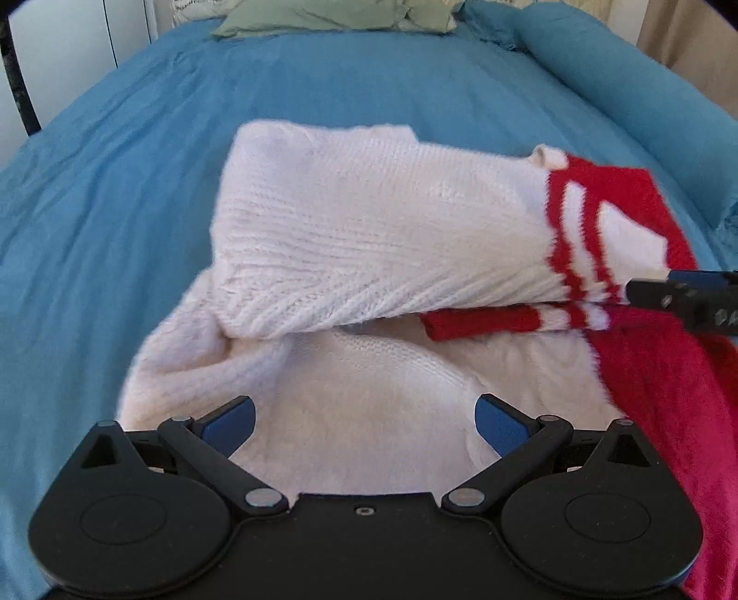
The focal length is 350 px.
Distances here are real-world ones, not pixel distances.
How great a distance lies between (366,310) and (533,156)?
0.297 meters

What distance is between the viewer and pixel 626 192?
28.5 centimetres

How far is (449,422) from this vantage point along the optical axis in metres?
0.166

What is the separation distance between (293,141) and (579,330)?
27.1 cm

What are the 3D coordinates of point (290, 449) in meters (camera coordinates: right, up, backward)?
(-0.035, -0.061, -0.157)

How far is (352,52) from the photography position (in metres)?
0.519

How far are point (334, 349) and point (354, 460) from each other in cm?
6.1

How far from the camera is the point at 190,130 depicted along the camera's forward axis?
333 millimetres

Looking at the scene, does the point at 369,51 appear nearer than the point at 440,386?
No

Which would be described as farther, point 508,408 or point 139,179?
point 139,179

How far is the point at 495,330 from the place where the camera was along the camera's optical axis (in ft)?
0.656

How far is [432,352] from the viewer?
192 mm

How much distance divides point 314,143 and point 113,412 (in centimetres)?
25.9

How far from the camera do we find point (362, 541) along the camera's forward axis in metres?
0.051

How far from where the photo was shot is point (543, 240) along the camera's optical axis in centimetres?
22.6

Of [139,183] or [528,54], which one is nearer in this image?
[139,183]

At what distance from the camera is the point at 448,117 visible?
0.369 meters

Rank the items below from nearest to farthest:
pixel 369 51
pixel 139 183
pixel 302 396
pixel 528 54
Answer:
pixel 302 396
pixel 139 183
pixel 369 51
pixel 528 54

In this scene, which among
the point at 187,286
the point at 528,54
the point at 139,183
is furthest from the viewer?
the point at 528,54

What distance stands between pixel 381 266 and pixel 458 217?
0.079m

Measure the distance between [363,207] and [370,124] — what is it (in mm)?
182

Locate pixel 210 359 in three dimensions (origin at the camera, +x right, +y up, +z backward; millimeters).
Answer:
(-82, -20, -171)

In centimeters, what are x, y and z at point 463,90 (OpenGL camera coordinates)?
(15.5, 36.1, -43.6)
